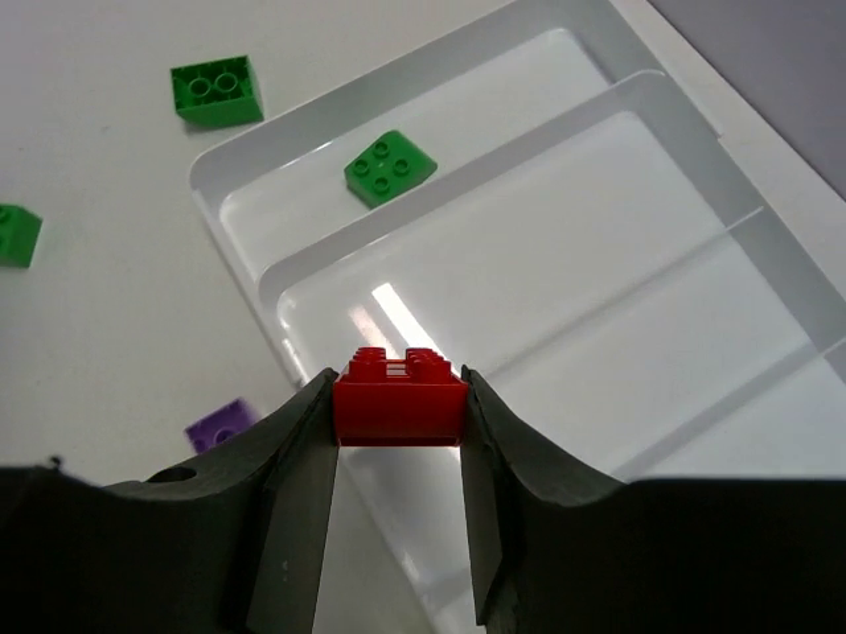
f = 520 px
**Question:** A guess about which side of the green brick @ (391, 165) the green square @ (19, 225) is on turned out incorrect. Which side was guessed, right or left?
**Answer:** right

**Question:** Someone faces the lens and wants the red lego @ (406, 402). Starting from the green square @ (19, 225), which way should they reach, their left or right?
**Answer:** left

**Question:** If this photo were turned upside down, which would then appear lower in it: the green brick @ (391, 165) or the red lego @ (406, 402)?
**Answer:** the green brick

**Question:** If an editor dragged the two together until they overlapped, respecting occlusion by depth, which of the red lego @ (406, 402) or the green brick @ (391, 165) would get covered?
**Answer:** the green brick

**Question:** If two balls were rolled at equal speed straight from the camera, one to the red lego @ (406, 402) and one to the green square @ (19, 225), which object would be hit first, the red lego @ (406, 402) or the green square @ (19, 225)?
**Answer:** the red lego

